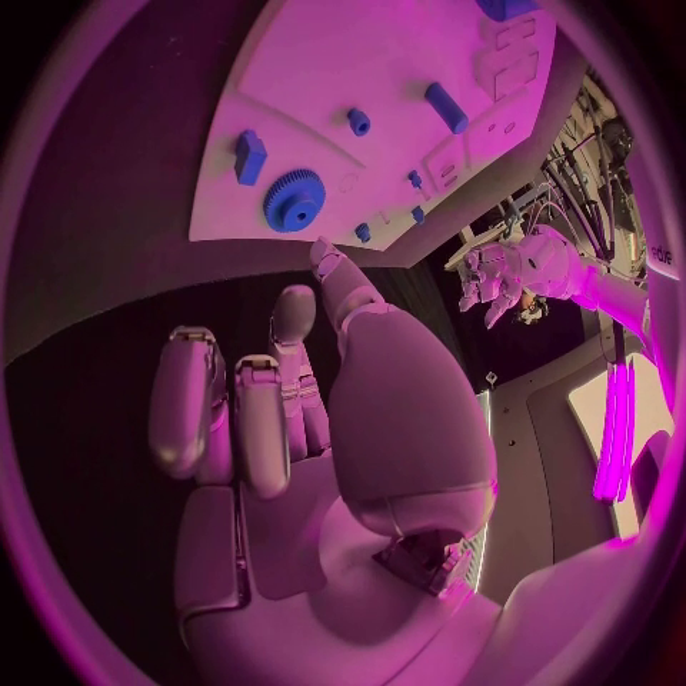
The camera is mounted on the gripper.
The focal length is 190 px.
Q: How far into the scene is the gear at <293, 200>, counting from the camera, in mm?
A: 144 mm.
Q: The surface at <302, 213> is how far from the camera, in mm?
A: 164 mm.
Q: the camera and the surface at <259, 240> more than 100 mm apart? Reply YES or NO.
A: YES.
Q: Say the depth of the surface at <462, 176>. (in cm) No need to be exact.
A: 24 cm.
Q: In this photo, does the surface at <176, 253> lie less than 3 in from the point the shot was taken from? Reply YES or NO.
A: NO.
